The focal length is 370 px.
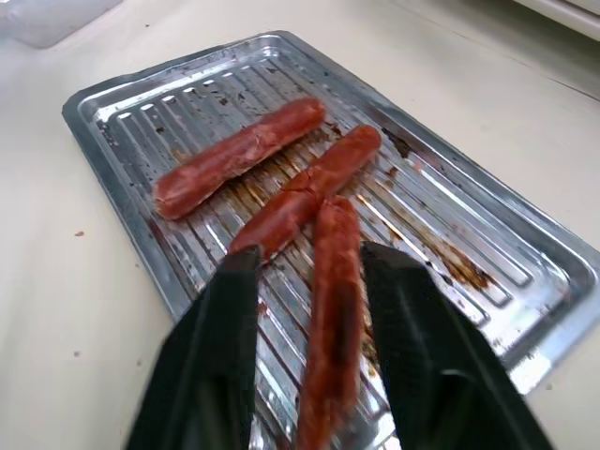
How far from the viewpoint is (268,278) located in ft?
0.476

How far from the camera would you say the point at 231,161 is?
16.1cm

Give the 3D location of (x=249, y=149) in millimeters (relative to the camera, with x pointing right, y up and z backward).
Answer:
(-20, 33, -164)

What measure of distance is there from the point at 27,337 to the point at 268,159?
0.122 m

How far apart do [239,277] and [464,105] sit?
0.569ft

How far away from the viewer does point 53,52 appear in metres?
0.246

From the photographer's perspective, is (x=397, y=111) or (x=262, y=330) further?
(x=397, y=111)

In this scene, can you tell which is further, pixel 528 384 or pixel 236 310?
pixel 528 384

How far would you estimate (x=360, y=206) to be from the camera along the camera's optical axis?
162 millimetres

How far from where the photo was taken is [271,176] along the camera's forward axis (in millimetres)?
172

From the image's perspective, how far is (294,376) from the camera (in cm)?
12.3

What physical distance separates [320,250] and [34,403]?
0.367 ft

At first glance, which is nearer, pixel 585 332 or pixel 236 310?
pixel 236 310

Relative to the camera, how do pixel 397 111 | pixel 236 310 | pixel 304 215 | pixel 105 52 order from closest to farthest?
pixel 236 310, pixel 304 215, pixel 397 111, pixel 105 52

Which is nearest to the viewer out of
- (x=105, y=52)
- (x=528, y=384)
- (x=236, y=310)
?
(x=236, y=310)

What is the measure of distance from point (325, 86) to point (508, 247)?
0.124 metres

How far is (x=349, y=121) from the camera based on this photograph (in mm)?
190

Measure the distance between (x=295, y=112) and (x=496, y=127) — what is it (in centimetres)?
10.2

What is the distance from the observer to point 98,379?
128 mm

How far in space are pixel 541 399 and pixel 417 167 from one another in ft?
0.330

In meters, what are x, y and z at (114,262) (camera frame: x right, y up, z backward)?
(-0.075, -0.016, -0.154)

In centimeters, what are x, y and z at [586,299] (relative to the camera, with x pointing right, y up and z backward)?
(10.3, -2.7, -12.9)

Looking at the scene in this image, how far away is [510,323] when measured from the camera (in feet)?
0.421
